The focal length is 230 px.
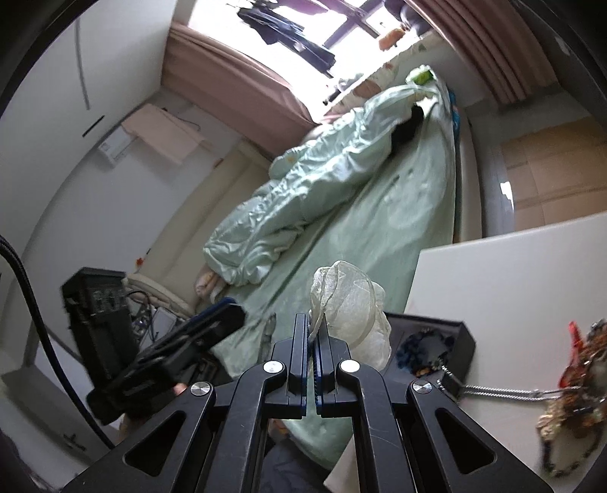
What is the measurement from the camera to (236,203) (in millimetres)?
2215

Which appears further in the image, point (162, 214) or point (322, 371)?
point (162, 214)

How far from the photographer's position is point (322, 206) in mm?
741

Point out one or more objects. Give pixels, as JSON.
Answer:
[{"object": "white gauze pouch", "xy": [353, 303]}, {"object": "silver chain", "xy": [505, 391]}]

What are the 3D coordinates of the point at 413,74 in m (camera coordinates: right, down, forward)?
(0.533, -0.932, 0.796)

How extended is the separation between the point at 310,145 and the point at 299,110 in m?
0.55

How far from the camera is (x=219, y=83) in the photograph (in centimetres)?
156.5

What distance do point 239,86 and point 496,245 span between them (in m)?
2.15

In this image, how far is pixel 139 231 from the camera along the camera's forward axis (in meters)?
1.81

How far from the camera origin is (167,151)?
1.77m

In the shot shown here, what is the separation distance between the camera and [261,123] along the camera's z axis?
1.90 meters

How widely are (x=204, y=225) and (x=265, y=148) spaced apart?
3.271 ft

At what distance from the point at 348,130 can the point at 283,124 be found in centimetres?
103.1

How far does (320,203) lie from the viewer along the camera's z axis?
0.74 m

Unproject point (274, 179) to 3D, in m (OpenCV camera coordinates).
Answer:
(-0.214, -0.548, 1.499)

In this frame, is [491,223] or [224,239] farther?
[224,239]

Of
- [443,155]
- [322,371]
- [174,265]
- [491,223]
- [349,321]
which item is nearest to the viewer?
[322,371]

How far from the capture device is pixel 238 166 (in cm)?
228.6
